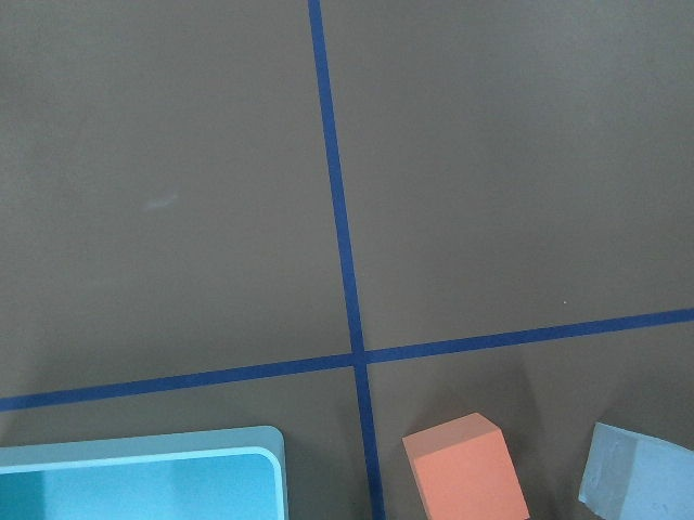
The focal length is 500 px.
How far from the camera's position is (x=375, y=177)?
1.335 feet

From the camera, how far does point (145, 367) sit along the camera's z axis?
15.28 inches

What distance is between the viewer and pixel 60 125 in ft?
1.32

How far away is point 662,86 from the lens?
0.42 m

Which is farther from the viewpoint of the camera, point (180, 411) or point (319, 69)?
point (319, 69)

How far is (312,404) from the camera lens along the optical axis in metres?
0.39

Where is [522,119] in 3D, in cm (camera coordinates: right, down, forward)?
(14.4, -11.8, 41.5)

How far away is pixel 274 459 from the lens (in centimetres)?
29.2

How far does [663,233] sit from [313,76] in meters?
0.31

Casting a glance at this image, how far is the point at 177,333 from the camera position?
1.284 feet

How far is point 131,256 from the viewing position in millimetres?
396

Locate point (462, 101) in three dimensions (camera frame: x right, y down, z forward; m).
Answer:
(0.095, -0.133, 0.415)

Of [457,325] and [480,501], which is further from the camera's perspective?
[457,325]

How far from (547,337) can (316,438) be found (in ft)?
0.65

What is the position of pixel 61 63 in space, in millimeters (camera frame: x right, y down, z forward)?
(-233, -162, 408)

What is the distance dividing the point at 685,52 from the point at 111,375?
541mm

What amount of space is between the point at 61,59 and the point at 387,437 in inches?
15.80

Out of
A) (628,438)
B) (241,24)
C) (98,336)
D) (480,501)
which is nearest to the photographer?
(480,501)

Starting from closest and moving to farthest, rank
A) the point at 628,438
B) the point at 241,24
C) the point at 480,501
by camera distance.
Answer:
the point at 480,501
the point at 628,438
the point at 241,24

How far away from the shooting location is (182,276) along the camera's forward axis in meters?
0.40

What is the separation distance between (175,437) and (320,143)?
250mm

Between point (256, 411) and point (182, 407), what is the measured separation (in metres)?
0.06

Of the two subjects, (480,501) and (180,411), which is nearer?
(480,501)
